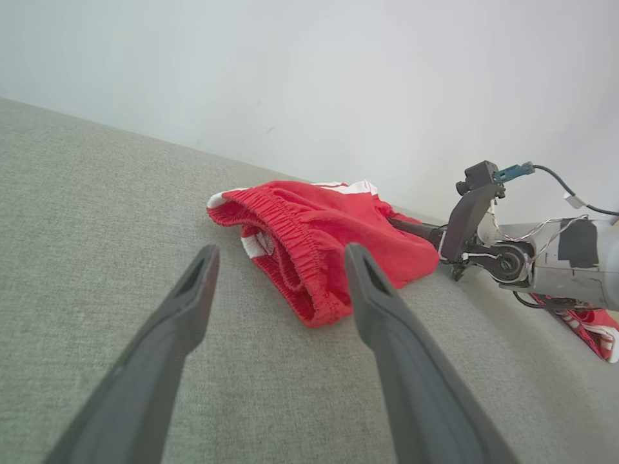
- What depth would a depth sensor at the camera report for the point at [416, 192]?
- 78 centimetres
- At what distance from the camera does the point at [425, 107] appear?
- 66 centimetres
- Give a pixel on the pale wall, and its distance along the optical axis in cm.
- [317, 77], 56 centimetres
